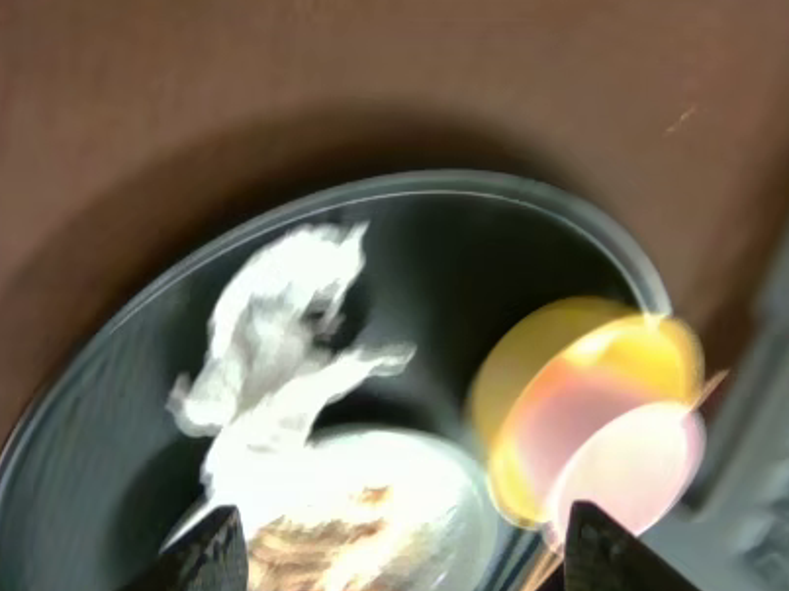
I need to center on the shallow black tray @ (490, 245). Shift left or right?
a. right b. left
a
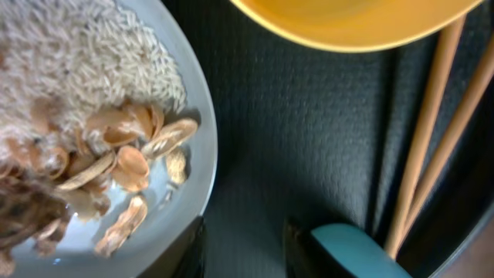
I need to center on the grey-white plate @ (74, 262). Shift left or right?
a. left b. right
a
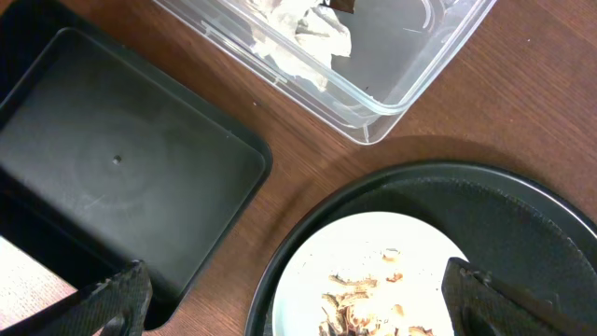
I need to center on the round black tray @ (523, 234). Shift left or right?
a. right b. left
a
